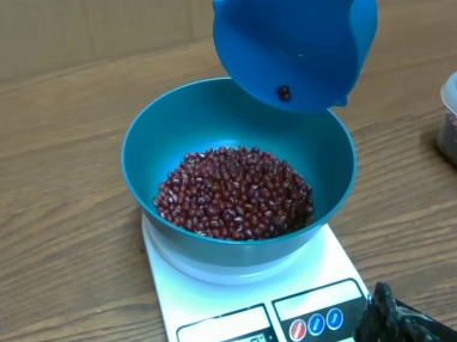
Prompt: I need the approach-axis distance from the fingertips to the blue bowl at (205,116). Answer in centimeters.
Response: 27.2 cm

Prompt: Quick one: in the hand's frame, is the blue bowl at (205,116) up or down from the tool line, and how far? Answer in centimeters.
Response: down: 3.5 cm

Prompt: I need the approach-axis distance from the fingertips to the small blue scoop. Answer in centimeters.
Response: 14.2 cm

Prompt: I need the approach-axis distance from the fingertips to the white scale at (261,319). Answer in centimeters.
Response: 13.6 cm

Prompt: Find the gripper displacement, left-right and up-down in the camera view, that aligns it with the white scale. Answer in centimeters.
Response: right: 5.6 cm, down: 14.4 cm

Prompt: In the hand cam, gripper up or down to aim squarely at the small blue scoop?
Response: up

